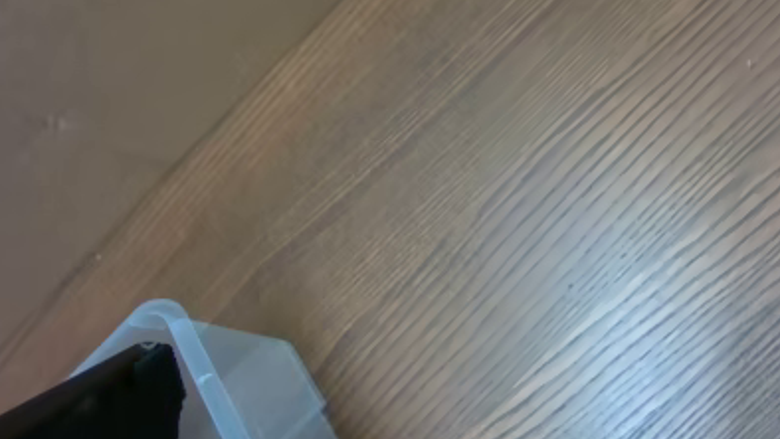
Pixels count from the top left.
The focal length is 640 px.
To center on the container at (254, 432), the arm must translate left.
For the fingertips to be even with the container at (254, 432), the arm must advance 8.1in.
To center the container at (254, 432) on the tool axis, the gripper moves 5.3in left and 9.6in down.
